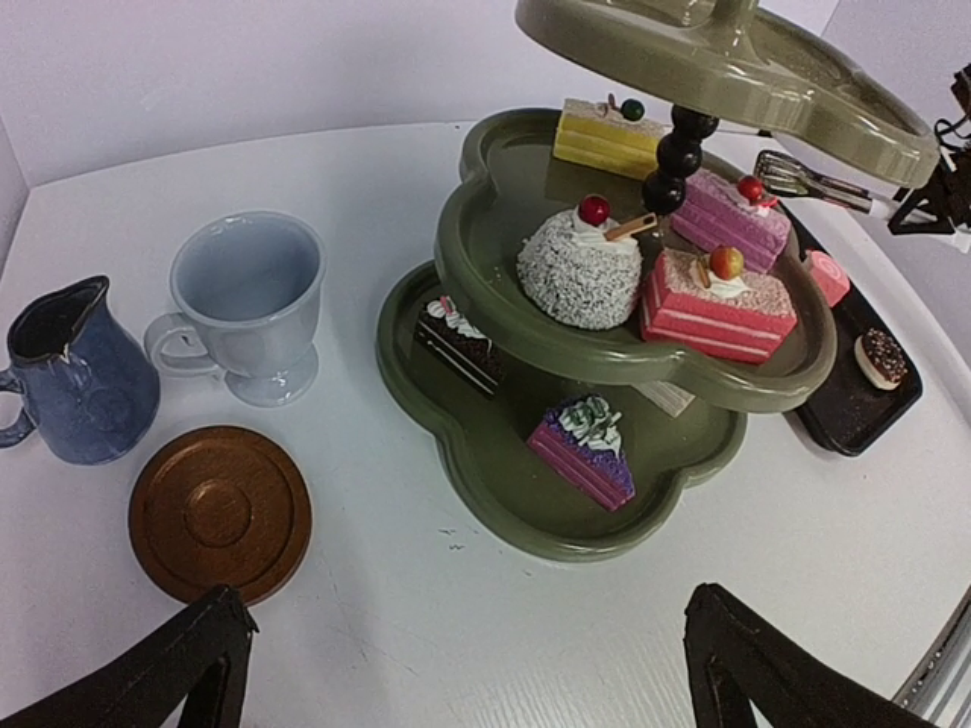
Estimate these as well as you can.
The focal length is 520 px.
Scanning the gripper left-to-right across the camera view, does it line up with the dark-blue cup at (x=85, y=382) before or after crossing where it is now?
(A) before
(B) after

A

If you guide a person sharing the camera's view toward the dark-blue cup at (x=85, y=382) by clock directions, with 12 straight ahead, is it closer to 9 o'clock or 3 o'clock?
(A) 3 o'clock
(B) 9 o'clock

B

